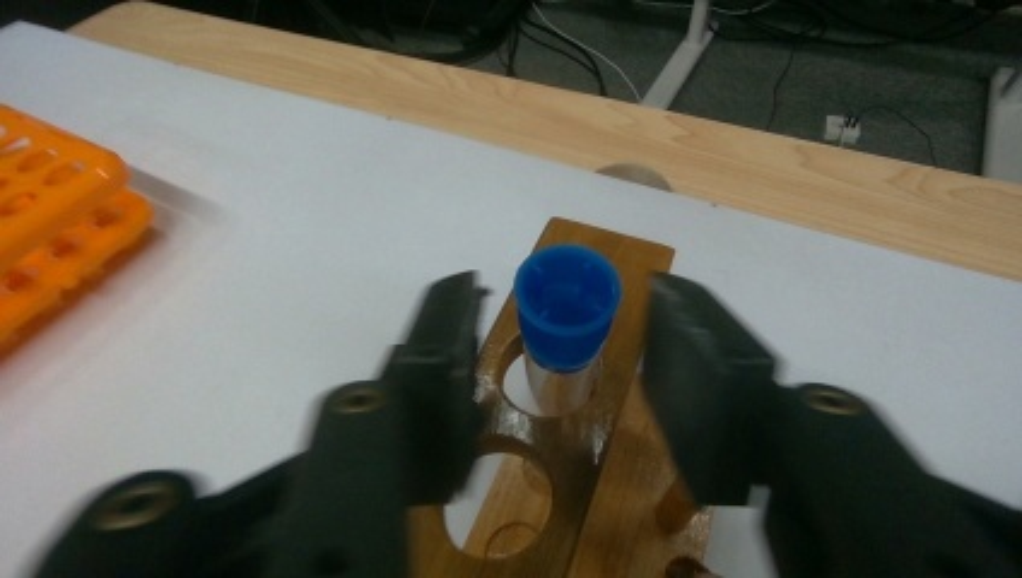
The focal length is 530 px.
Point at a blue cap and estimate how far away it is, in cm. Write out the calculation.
Pixel: (565, 278)
Opposite edges: (567, 246), (567, 372)
Apparent size = 372 - 246 = 126 px
Physical size ~ 1.8 cm
Depth = focal length * physical size / apparent size = 530 * 1.8 / 126 = 7.6 cm
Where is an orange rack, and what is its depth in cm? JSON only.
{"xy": [75, 217], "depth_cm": 23.4}
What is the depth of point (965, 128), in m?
1.231
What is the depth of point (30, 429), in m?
0.212
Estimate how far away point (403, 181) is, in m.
0.289
